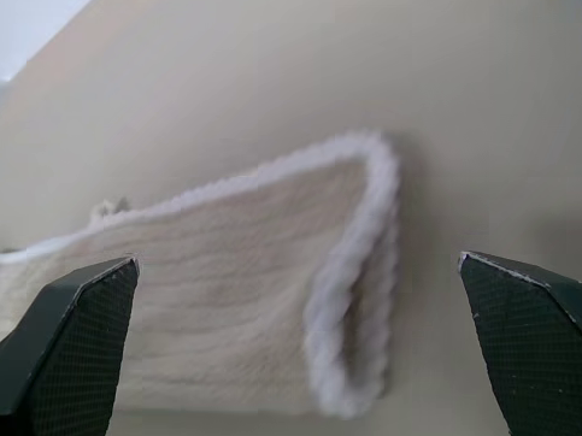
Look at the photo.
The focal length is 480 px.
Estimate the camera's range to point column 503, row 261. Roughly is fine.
About 9 cm
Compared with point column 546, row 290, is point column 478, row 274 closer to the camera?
No
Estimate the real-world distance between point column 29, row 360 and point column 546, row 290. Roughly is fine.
About 7 cm
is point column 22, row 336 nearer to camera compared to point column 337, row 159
Yes
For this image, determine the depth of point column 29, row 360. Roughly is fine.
About 6 cm
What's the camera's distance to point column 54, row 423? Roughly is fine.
About 6 cm
